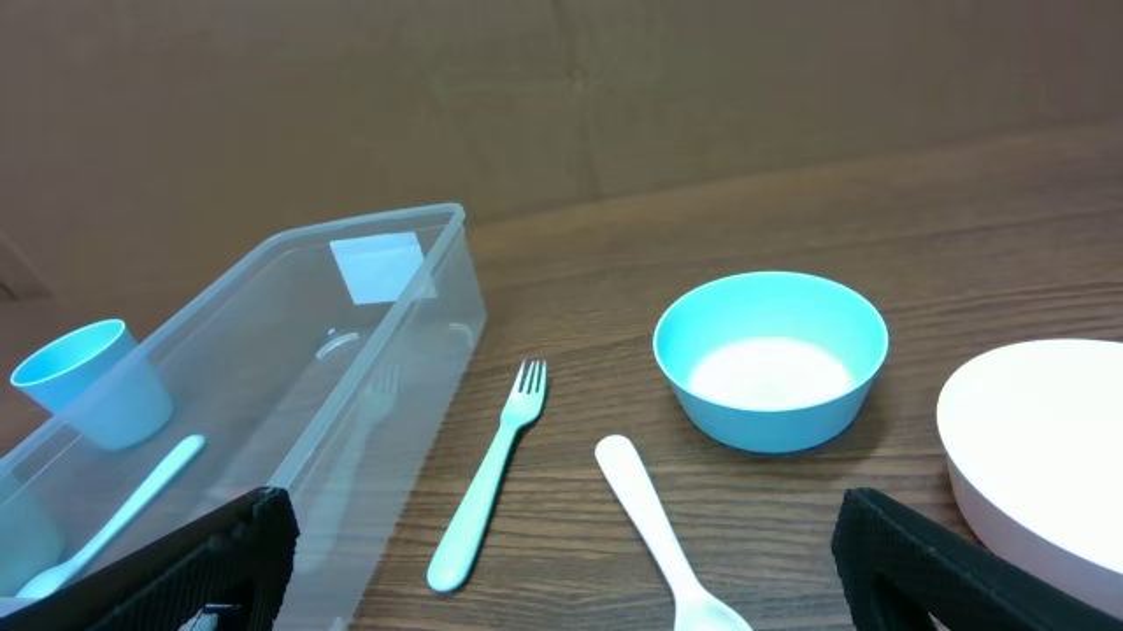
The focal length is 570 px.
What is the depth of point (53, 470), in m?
0.296
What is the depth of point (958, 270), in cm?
38.4
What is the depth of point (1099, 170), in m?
0.439
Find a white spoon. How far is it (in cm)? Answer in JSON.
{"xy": [615, 447], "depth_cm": 32.1}
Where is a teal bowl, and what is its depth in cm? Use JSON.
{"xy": [769, 342], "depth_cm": 36.2}
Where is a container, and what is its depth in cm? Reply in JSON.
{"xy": [309, 358], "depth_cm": 48.7}
